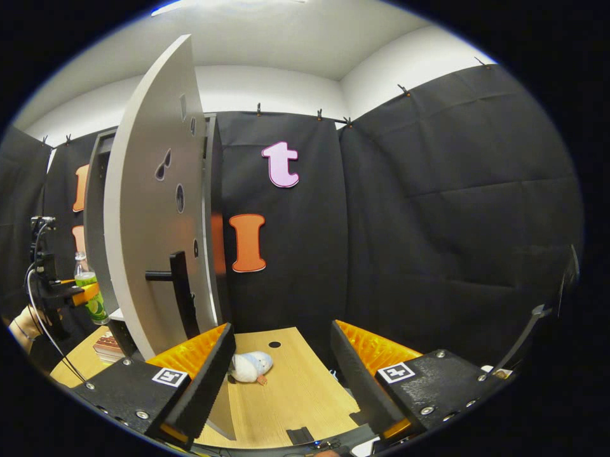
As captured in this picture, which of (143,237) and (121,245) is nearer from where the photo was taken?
(121,245)

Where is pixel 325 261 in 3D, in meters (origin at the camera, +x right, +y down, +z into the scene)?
(0.111, 0.194, 1.059)

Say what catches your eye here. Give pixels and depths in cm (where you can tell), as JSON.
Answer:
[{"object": "bottle", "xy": [95, 303]}, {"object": "wooden table", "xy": [290, 393]}, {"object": "door", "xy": [156, 209], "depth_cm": 15.7}, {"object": "small plush toy", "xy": [250, 367], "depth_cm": 49.5}]

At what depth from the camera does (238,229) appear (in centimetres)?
92.6

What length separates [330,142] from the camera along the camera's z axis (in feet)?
3.660

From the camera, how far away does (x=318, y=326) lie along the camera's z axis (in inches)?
40.83

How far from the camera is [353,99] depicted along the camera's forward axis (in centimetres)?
137.3

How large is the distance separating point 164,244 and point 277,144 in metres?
0.983

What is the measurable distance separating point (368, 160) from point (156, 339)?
1111mm

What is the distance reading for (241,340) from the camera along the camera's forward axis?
2.524 feet

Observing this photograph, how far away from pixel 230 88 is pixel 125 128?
4.868 ft

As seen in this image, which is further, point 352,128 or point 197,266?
point 352,128

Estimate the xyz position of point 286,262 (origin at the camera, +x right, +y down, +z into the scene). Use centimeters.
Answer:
(-8.8, 19.2, 99.9)

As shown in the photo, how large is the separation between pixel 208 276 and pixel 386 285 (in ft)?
2.559

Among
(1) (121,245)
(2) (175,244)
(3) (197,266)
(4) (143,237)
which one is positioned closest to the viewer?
(1) (121,245)

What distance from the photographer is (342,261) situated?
3.571ft

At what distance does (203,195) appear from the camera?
42.9 centimetres

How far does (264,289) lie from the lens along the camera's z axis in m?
0.961
